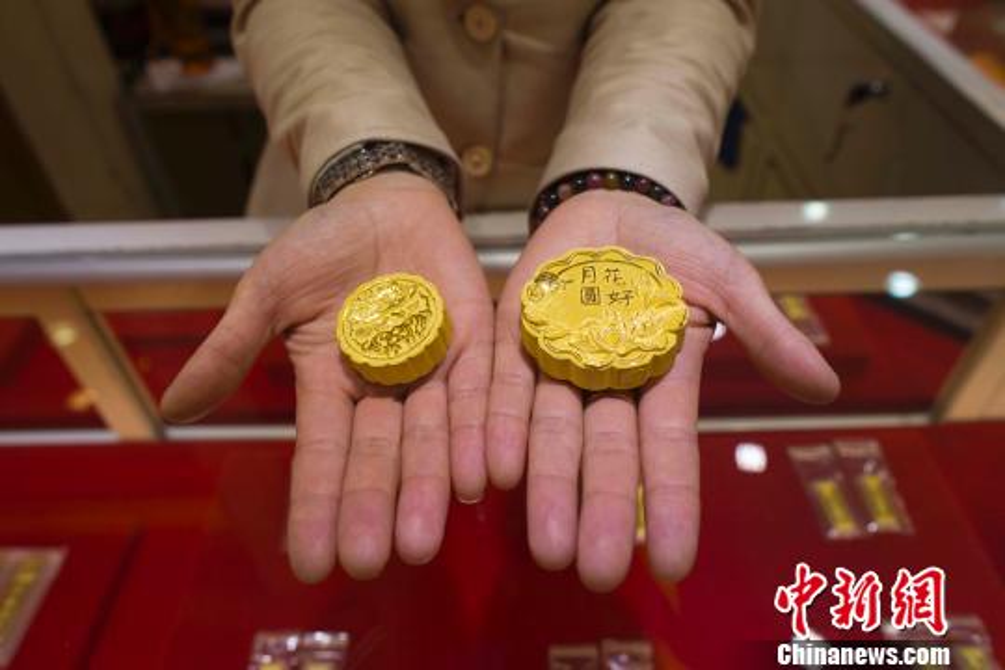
Prompt: To grasp the flower-shaped gold mooncake at pixel [603, 319], what opening width is needed?
Response: About 7.6 cm.

Prompt: Please, the length of the beaded bracelet at pixel [598, 183]?
Response: About 6.7 cm.

